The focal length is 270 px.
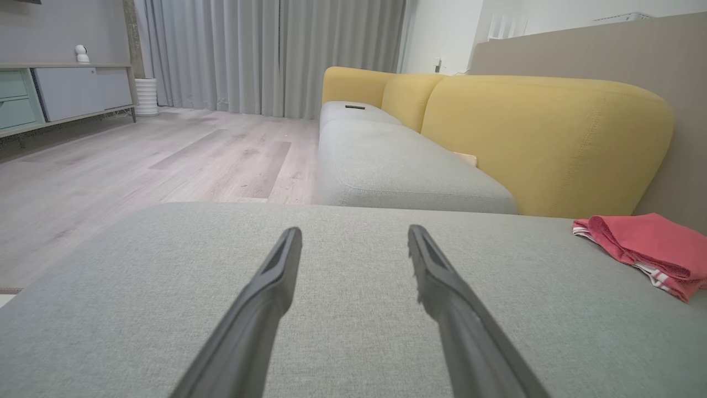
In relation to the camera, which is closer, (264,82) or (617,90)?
(617,90)

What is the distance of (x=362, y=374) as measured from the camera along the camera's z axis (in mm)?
216

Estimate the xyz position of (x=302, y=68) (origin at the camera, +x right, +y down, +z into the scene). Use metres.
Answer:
(-0.650, -1.820, 3.434)

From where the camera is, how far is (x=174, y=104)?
11.341 ft

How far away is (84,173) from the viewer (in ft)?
4.459

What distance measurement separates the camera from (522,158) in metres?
0.836

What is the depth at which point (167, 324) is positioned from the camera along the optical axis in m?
0.237

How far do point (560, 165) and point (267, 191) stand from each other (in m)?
1.221

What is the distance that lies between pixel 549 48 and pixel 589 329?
1333 mm

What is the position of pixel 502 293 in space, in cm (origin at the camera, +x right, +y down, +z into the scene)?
(17.4, 9.7, 30.9)

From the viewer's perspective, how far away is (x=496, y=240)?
1.382ft

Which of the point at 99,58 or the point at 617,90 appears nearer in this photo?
the point at 617,90

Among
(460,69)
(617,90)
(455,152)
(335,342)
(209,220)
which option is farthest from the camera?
(460,69)

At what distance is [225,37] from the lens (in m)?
3.178

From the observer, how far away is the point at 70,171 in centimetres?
136.1

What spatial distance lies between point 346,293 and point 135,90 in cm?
315.6

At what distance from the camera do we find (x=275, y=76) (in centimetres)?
341.5

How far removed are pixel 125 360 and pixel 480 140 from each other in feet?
3.856

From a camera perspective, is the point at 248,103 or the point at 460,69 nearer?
the point at 460,69

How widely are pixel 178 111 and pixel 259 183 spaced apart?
262.8 centimetres

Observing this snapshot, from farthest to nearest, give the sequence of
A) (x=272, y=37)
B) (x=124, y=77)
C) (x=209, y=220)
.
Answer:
(x=272, y=37) → (x=124, y=77) → (x=209, y=220)

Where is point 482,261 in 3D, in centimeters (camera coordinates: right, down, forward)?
(17.5, 6.9, 36.3)

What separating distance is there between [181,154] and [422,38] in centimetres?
243.1
